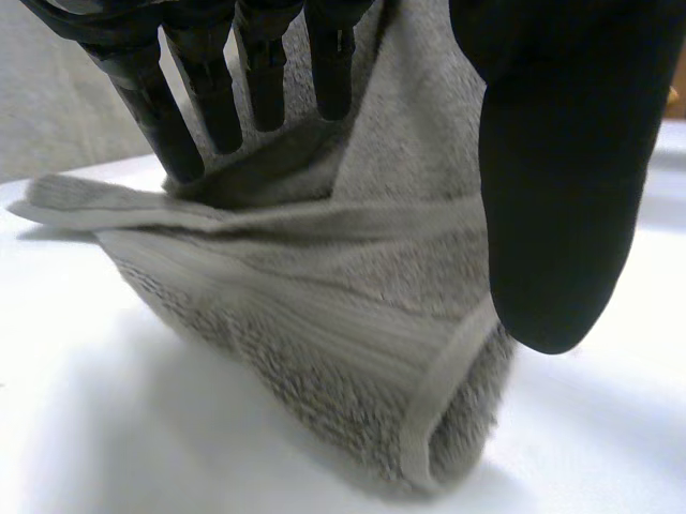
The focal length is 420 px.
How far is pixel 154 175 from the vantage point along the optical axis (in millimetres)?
569

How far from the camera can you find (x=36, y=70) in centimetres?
58.7

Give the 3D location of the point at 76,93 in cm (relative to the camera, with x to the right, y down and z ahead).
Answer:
(-40.0, -25.0, 62.4)

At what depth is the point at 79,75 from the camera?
620mm

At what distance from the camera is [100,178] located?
0.581 meters

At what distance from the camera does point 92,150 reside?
658 millimetres

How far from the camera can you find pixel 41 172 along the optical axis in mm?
622

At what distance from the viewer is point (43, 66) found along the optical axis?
1.939 feet

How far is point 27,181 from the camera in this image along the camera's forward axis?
595 millimetres

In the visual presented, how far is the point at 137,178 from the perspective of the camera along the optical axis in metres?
0.555
